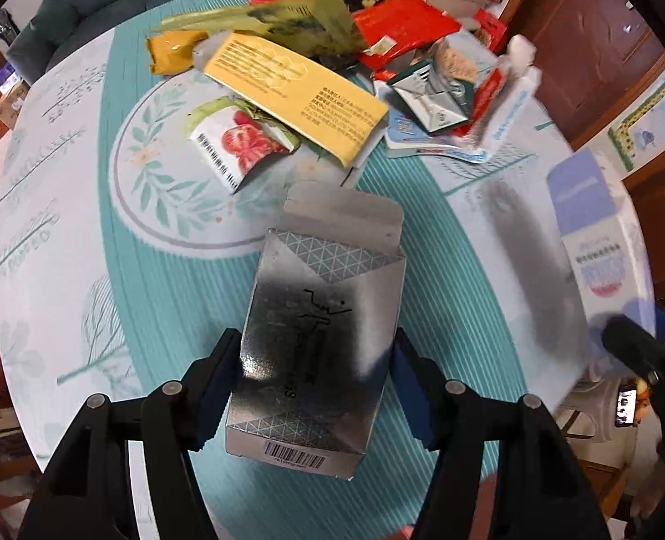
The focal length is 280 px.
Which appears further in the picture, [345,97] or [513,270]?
[513,270]

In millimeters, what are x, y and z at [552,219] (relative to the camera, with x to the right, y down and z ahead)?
(223, -47, 213)

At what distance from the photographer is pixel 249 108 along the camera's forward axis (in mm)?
180

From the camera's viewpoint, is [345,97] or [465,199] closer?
[345,97]

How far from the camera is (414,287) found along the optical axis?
0.184 m

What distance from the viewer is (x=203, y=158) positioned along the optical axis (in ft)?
0.606

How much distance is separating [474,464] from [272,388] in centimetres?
8.0

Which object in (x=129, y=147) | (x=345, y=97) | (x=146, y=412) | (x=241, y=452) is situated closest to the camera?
(x=146, y=412)

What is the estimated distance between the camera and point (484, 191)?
209 mm

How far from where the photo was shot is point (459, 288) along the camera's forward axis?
18.7 centimetres

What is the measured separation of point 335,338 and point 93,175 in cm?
25.3

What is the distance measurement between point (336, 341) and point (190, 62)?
11.40 inches

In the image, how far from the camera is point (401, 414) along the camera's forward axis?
16.4 centimetres

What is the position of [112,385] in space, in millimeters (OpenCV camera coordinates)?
(-158, 87, 143)

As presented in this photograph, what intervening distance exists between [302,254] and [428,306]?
107mm

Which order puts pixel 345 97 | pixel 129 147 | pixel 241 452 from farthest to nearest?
pixel 129 147
pixel 345 97
pixel 241 452

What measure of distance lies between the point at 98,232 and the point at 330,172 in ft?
0.639

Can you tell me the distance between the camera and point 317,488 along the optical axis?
0.146 m

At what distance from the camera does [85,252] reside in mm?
160

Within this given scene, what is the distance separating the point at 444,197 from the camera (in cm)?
20.2

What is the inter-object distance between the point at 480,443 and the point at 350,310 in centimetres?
7.2

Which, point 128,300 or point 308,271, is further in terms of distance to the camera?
point 128,300

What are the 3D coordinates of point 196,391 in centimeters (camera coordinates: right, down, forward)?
(-4.2, 3.9, 7.4)
